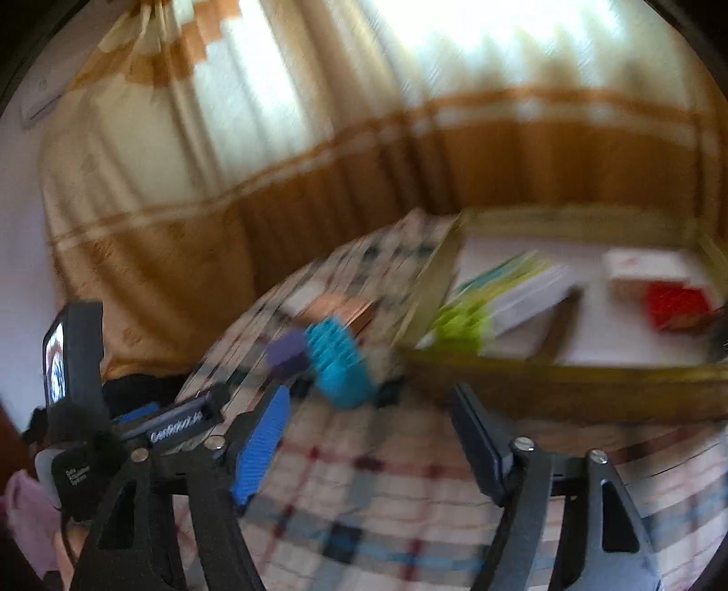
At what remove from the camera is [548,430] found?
128 millimetres

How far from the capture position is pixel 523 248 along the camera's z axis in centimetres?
25.3

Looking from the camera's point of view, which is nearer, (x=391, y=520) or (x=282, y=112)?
(x=391, y=520)

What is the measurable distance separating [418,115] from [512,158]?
20.9 centimetres

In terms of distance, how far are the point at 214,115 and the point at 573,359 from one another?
1.385 metres

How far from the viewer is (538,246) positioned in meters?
0.248

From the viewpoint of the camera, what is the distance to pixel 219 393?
0.189m

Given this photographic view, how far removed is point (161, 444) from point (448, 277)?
0.858 ft

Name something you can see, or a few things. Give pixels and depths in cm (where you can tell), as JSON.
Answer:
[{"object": "red block", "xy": [678, 305]}, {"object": "tray", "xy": [545, 378], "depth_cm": 11.3}, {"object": "white box", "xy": [646, 267]}, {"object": "small screen", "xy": [68, 358]}, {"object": "teal block", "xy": [338, 363], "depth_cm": 18.2}, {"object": "white-green box", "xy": [519, 290], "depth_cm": 16.3}]

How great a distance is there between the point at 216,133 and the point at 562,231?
1326 millimetres

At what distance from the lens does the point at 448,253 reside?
0.844 ft

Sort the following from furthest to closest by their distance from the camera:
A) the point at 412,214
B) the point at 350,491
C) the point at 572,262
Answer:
the point at 412,214 → the point at 572,262 → the point at 350,491

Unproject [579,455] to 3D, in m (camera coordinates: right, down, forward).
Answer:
(0.119, 0.079, 0.107)

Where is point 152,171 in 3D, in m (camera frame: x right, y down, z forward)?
(-0.834, -0.550, 0.739)

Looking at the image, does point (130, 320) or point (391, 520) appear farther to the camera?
point (130, 320)

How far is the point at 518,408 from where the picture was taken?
0.450 ft

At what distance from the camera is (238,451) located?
2.49 inches

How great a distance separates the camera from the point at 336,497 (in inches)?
5.61
